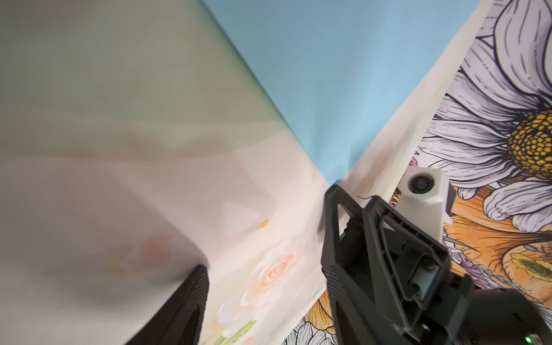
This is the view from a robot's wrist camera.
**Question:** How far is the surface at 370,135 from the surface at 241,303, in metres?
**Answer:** 0.160m.

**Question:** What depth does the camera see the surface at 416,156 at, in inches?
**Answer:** 16.1in.

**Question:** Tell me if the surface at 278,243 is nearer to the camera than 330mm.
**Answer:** Yes.

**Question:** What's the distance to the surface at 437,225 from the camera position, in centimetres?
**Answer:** 18.1cm.

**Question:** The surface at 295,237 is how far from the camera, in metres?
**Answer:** 0.158m.

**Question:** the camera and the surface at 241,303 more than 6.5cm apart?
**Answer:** Yes.

